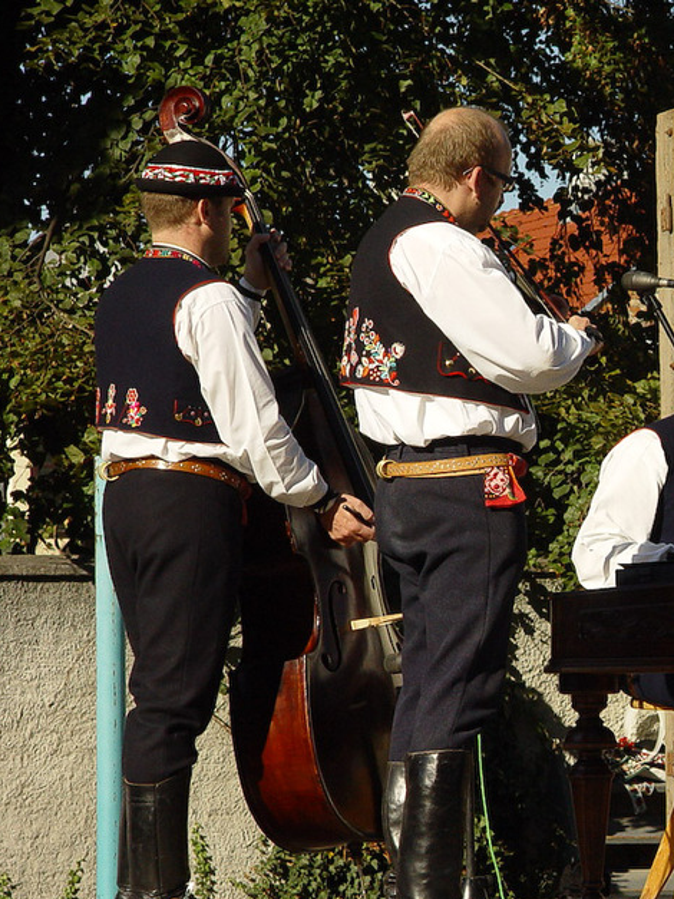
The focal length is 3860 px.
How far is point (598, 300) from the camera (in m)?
8.129
